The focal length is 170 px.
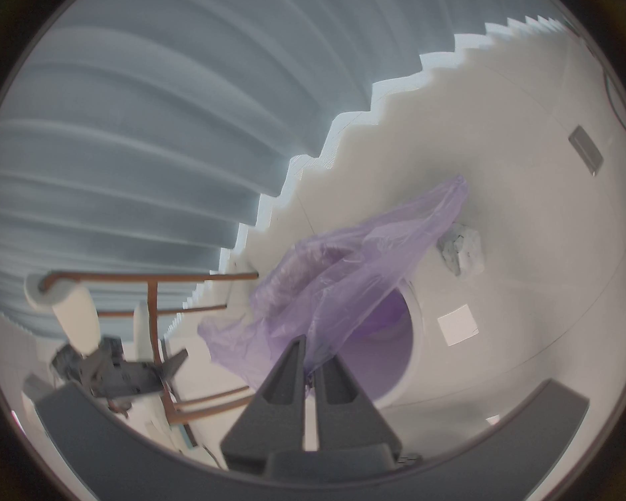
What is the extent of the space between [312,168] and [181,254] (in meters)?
0.630

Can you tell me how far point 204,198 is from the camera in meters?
0.481

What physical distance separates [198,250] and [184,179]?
1.224 feet

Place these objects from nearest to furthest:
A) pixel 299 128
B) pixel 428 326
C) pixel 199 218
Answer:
1. pixel 428 326
2. pixel 299 128
3. pixel 199 218

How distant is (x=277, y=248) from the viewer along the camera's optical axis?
22.14 inches

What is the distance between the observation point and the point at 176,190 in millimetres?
417

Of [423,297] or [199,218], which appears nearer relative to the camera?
[423,297]

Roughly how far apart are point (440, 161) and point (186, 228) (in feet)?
2.513

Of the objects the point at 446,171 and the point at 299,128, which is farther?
the point at 299,128

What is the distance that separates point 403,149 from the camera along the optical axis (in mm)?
358

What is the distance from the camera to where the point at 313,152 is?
0.511m

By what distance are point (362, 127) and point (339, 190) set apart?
207 mm

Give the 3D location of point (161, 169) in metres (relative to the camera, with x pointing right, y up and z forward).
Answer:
(-0.410, 0.219, 0.344)

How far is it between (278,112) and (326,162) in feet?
0.651

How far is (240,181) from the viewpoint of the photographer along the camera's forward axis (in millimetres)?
497

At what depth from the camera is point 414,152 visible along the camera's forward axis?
0.342 m

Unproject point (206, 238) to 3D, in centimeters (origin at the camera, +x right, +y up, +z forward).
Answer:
(-40.1, 4.4, 58.6)

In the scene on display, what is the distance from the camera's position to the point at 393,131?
1.222ft

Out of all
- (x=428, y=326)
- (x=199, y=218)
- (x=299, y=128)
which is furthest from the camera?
(x=199, y=218)

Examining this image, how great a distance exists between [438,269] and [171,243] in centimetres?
87.7

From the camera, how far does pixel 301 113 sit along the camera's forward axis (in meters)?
0.399

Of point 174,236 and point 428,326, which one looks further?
point 174,236

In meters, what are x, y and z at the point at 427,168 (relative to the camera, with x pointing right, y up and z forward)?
(0.258, 0.183, 0.324)
